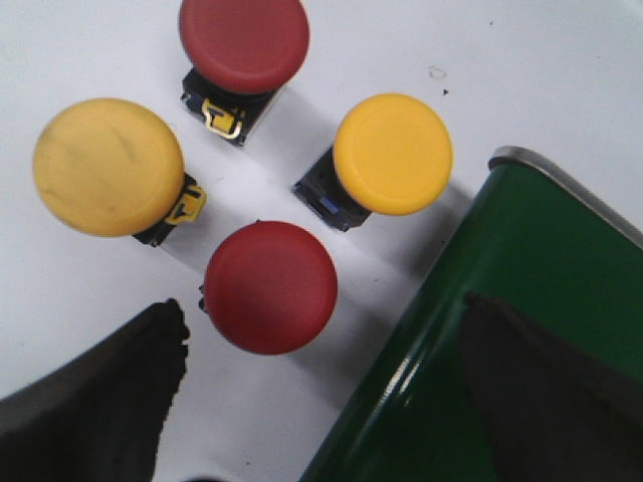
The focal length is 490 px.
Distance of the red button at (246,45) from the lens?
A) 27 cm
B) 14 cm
B
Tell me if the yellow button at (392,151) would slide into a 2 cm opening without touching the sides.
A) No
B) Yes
A
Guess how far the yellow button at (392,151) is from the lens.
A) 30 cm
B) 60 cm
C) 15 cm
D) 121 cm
C
